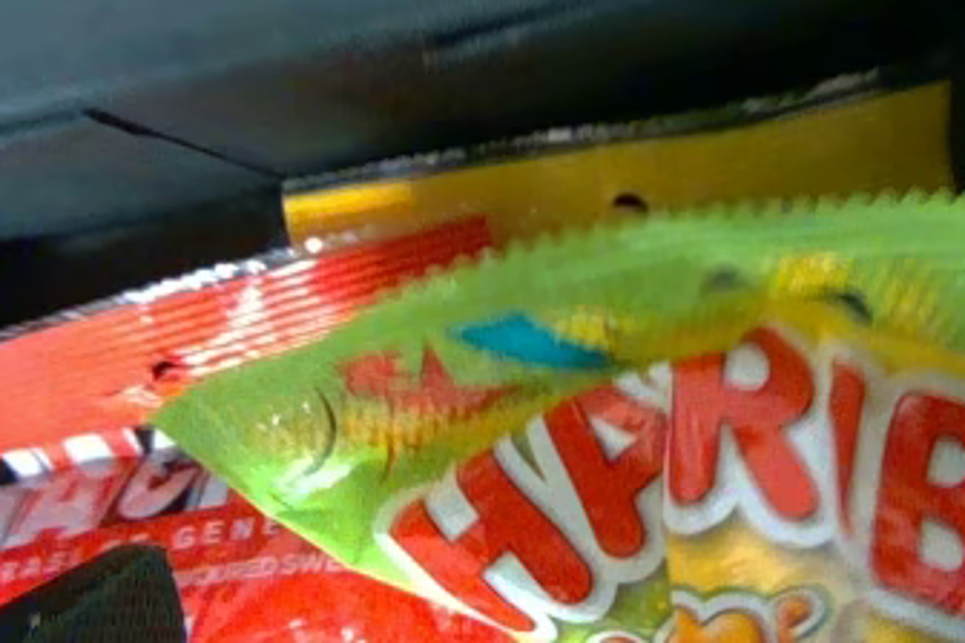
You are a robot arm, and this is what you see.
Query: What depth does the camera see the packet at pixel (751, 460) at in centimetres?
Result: Approx. 10.6 centimeters
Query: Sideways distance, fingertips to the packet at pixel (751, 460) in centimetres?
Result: Right 1.8 centimeters
